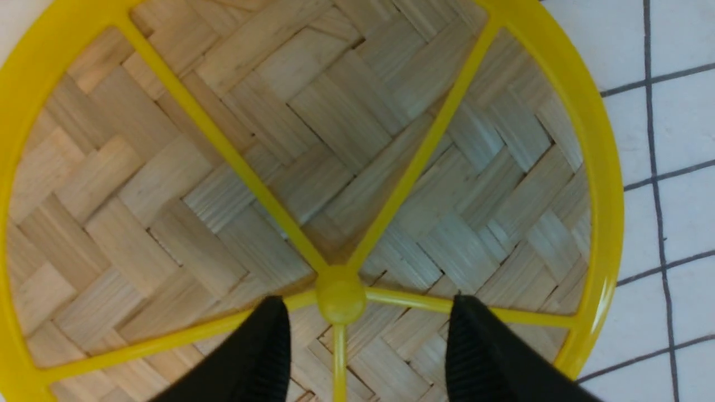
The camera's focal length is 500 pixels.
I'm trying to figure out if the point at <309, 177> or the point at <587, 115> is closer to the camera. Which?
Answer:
the point at <309, 177>
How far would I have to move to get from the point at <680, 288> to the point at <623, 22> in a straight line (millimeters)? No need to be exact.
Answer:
117 mm
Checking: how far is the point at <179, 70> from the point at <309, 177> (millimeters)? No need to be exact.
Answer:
49 mm
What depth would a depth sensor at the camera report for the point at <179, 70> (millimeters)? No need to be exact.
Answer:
148 mm
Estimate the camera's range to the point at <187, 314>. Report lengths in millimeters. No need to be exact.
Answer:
159 mm
